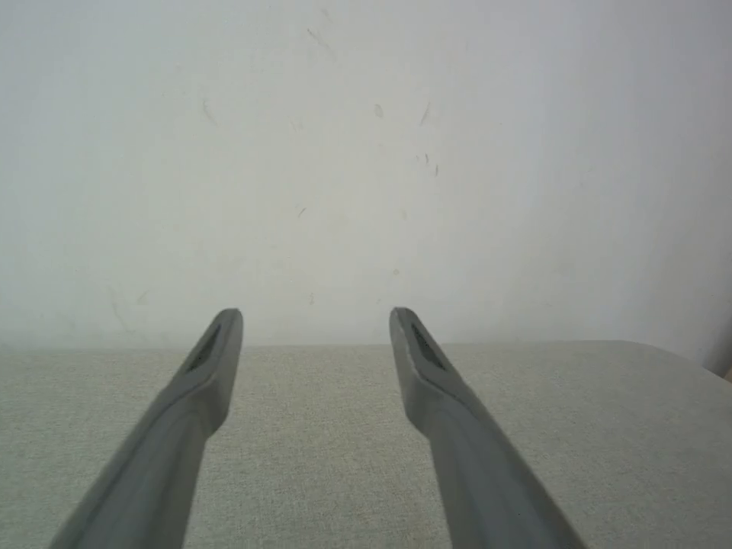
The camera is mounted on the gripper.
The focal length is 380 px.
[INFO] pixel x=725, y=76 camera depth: 0.603 m
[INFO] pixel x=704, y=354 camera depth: 0.932 m
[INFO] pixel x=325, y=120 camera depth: 0.452 m
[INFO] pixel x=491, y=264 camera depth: 0.629 m
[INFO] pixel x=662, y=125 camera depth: 0.609 m
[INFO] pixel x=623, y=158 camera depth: 0.613 m
